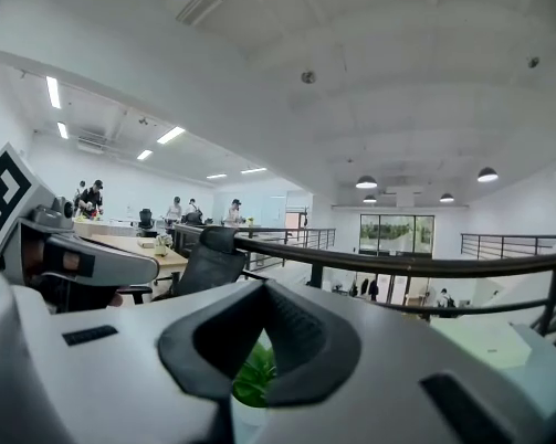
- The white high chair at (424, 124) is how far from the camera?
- Not in frame
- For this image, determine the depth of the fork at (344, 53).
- Not in this picture
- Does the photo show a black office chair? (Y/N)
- Y
